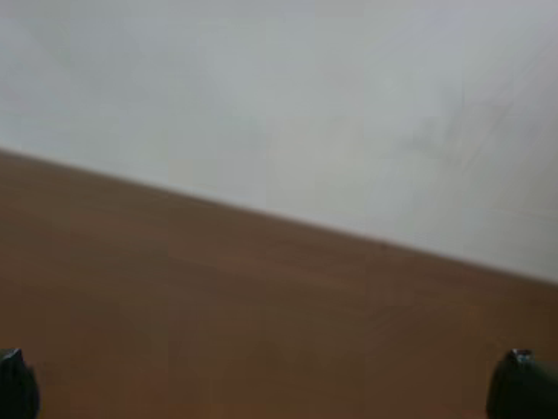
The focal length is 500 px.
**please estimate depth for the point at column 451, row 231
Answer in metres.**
0.639m

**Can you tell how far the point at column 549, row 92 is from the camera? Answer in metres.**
0.561m

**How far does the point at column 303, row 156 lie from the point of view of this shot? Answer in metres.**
0.619m

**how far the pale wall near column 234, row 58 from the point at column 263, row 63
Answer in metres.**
0.035m

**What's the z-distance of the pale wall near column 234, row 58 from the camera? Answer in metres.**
0.579m

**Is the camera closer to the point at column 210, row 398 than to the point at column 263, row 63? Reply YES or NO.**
YES

